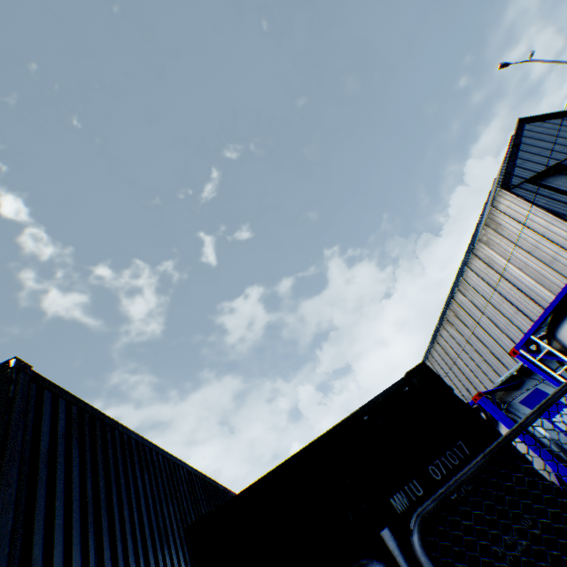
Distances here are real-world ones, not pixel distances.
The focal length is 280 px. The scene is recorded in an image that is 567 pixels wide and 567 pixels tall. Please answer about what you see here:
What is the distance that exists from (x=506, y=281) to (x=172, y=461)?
23.9 metres

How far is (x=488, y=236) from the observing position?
832 inches

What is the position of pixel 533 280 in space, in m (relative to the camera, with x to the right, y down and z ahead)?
(16.58, -0.21, 18.78)

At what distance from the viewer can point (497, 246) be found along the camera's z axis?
814 inches

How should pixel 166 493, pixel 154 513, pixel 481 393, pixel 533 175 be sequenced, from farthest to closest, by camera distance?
pixel 533 175
pixel 481 393
pixel 166 493
pixel 154 513

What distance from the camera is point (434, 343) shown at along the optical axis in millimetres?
32812

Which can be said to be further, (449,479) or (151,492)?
(151,492)

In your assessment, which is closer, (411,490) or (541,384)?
(411,490)

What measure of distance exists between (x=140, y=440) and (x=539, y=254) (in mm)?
23138

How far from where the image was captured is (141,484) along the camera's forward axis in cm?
534

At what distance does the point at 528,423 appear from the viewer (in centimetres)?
229

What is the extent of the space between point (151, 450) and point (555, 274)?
22.9 metres

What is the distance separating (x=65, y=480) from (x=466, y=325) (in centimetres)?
3042

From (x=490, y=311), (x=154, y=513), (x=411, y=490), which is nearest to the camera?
(x=411, y=490)

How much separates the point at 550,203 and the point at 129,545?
24.9m

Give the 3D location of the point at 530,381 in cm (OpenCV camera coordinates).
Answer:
(681, 270, 782)

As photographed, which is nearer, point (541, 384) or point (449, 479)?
point (449, 479)

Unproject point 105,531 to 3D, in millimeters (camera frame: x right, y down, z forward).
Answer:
(-2450, 3415, 3910)

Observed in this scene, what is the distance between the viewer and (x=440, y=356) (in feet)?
106

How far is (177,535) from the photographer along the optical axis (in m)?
5.66

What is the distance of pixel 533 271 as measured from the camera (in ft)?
61.0

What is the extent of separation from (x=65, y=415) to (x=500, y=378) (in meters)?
9.96

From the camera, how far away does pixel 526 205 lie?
58.1 ft
